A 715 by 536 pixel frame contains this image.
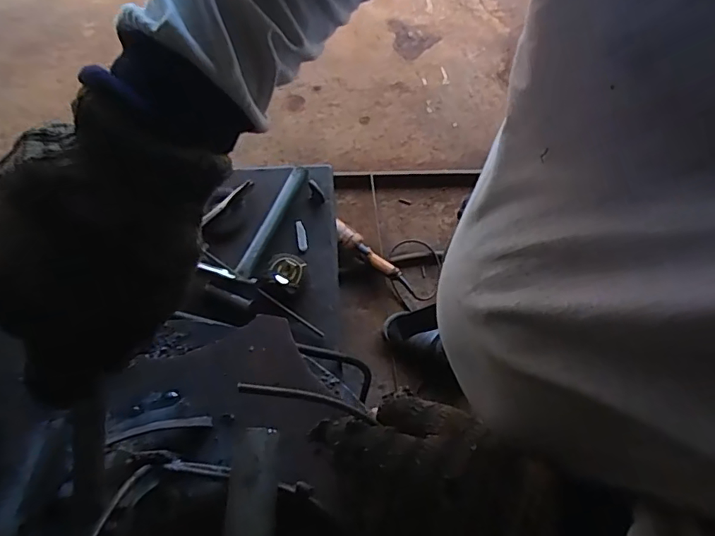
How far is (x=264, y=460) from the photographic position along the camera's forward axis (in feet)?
1.159

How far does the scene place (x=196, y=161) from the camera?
9.57 inches

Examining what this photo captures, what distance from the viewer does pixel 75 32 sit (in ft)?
5.859

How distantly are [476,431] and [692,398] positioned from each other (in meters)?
0.137

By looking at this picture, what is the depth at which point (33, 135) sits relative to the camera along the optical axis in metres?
0.245

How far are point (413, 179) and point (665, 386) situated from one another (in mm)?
1247

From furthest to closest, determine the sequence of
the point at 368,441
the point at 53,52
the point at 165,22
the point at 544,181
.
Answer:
the point at 53,52
the point at 368,441
the point at 544,181
the point at 165,22

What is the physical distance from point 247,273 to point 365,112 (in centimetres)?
93.6

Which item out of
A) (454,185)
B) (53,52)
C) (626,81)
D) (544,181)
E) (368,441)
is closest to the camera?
(626,81)

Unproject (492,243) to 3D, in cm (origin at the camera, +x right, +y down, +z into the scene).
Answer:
(7.8, -1.4, 29.2)

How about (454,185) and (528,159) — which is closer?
(528,159)

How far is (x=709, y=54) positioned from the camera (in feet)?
0.516

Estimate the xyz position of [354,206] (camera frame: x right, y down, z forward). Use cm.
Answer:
(-0.6, -16.6, 139.5)

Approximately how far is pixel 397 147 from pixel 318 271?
0.818m

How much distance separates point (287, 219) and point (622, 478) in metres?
0.615

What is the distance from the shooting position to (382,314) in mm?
1282

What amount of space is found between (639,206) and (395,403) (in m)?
0.200

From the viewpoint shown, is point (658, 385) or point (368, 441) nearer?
point (658, 385)

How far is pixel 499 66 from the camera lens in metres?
1.640

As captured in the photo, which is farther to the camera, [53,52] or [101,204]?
[53,52]

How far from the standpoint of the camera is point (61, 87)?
1.649 metres

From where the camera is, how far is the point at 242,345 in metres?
0.427

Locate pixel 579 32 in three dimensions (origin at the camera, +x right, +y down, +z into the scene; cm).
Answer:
(9.0, -9.5, 20.3)
